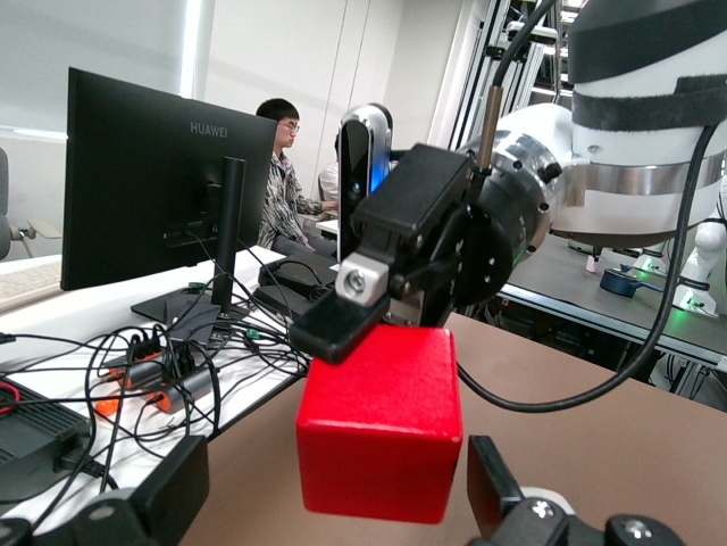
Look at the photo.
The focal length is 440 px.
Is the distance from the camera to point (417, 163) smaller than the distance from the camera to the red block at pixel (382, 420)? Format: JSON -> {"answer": false}
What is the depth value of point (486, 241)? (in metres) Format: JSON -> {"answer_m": 0.281}
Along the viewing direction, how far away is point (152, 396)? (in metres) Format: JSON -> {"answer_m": 0.626}
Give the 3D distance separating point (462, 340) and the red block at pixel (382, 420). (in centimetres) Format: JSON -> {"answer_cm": 99.3}
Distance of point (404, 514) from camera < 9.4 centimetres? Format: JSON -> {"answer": false}
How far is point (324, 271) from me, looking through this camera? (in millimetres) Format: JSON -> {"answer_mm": 1190}
